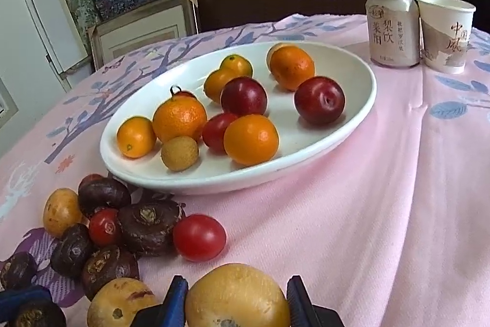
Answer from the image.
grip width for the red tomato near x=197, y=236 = 30 millimetres
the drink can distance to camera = 238 millimetres
